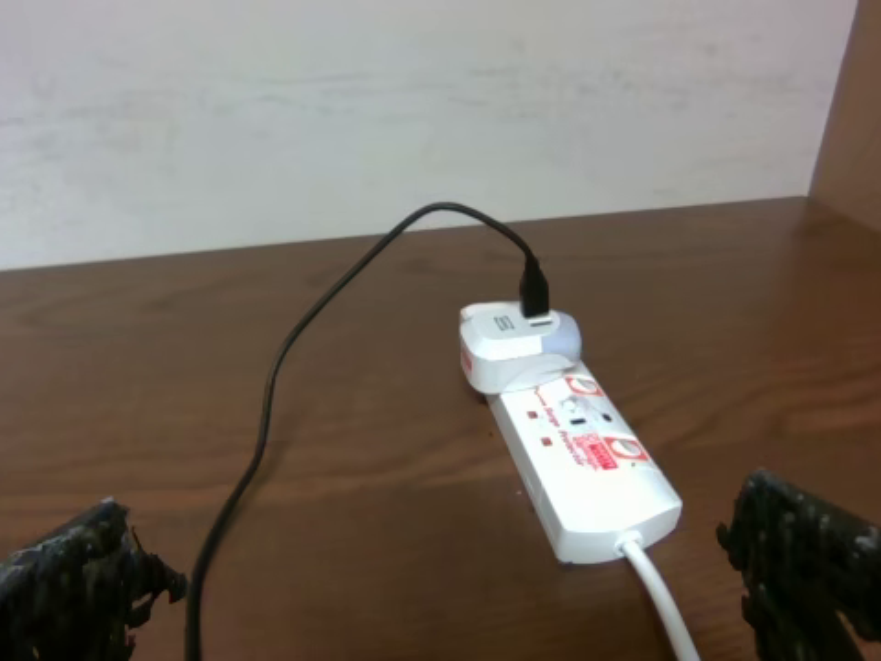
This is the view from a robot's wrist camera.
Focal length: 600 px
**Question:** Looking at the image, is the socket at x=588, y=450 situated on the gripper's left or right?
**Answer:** Right

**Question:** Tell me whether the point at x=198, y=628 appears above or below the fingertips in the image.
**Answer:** Below

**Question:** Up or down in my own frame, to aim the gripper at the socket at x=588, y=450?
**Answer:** Down

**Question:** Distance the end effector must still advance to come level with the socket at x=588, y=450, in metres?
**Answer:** ~0.184 metres

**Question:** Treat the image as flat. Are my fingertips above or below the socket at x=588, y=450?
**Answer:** Below

